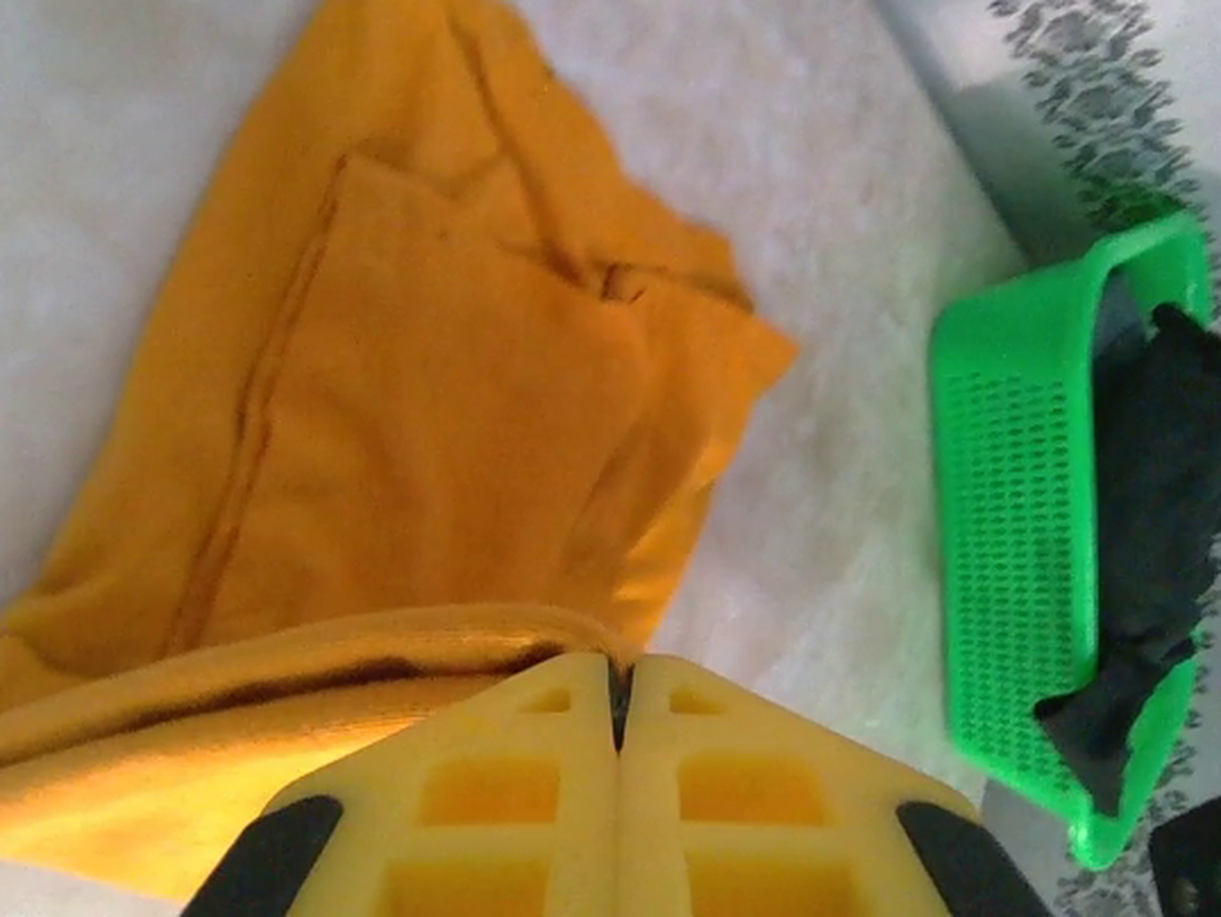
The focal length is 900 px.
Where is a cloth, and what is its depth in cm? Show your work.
Position in the image: (1174, 457)
Edges: (1109, 813), (1190, 318)
Apparent size = √((1190 − 1109)² + (813 − 318)²) = 502 px
Physical size ≈ 28.9 cm
Depth = focal length × physical size / apparent size = 900 × 28.9 / 502 = 51.8 cm
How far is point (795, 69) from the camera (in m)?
0.414
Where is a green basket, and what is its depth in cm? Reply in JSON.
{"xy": [1013, 348], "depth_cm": 47.6}
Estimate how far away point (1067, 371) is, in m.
0.447
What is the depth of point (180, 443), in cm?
22.4
